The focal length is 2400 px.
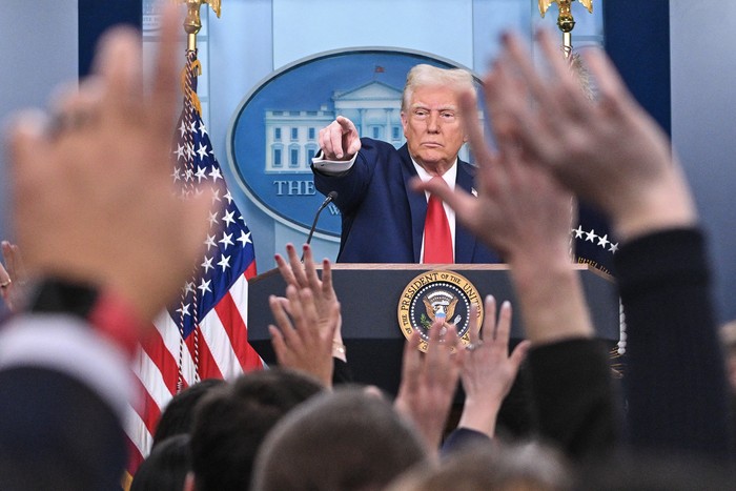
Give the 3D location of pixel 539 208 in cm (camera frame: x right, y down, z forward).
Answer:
(15, -3, 212)

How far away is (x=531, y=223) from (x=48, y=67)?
9.32m

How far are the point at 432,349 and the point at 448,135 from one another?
4.55 meters

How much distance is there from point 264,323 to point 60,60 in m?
5.55

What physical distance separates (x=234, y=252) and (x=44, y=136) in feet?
30.0

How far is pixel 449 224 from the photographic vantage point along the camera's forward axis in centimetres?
749

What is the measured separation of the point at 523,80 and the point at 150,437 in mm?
7929

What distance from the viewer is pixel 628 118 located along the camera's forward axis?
176 cm

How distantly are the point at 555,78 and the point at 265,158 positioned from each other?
9985mm

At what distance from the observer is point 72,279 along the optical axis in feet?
4.41

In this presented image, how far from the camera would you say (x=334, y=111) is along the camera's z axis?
11984 millimetres

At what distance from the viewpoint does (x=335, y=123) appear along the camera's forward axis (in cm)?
611

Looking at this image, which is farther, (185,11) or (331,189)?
(185,11)

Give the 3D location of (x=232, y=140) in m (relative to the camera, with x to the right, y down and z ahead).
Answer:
(-0.67, -0.52, 11.81)

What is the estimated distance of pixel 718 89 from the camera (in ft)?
36.9

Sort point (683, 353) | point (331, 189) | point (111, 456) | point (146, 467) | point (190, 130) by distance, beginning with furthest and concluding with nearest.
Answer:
point (190, 130) > point (331, 189) > point (146, 467) > point (683, 353) > point (111, 456)

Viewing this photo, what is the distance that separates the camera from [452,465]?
4.62 feet

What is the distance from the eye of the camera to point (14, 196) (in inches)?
55.7

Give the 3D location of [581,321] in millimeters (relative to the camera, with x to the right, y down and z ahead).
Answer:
(190, 67, 2129)

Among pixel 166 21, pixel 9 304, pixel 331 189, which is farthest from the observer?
pixel 331 189

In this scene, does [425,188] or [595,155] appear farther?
[425,188]

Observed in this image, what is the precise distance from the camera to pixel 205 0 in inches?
449

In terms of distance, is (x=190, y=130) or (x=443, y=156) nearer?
(x=443, y=156)
